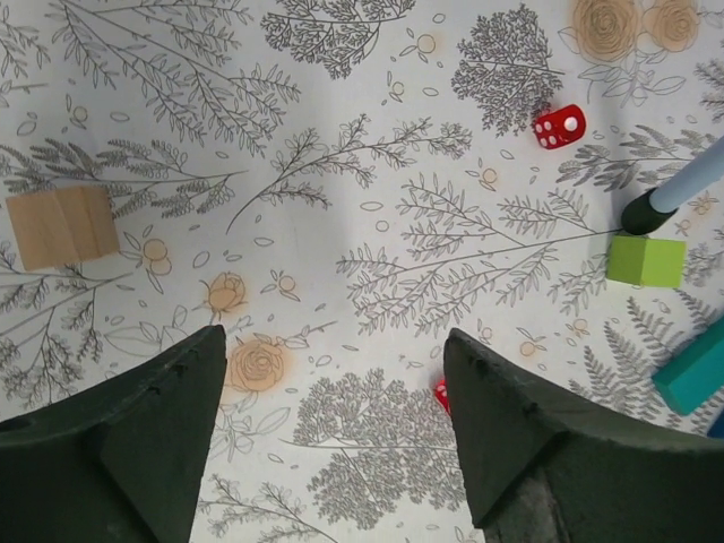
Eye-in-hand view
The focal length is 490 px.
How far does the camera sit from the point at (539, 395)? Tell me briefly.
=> It's roughly 0.093 meters from the lens.
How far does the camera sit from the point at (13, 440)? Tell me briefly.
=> It's roughly 0.059 meters from the lens.
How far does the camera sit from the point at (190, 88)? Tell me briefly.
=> It's roughly 0.218 meters from the lens.
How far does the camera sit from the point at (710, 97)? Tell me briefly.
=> It's roughly 0.277 meters from the lens.
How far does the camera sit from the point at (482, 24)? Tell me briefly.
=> It's roughly 0.244 meters from the lens.
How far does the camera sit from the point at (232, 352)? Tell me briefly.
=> It's roughly 0.237 meters from the lens.
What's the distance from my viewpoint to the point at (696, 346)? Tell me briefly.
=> About 0.291 meters from the camera.
